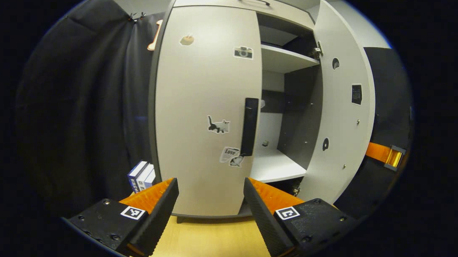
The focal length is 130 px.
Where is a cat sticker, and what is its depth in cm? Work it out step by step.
Location: (218, 127)
Edge pixels: (208, 123), (228, 128)
Span in the image = sqrt((228 - 208)^2 + (128 - 123)^2) = 21 px
Real span ≈ 5.0 cm
Distance from the camera = focal length * real span / span in the image = 130 * 5.0 / 21 = 31.0 cm
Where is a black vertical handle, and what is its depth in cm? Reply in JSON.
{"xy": [252, 102], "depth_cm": 26.5}
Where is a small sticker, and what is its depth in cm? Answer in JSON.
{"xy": [138, 212], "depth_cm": 5.8}
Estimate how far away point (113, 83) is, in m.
0.608
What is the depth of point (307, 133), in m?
0.419
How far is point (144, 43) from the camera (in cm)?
65.0
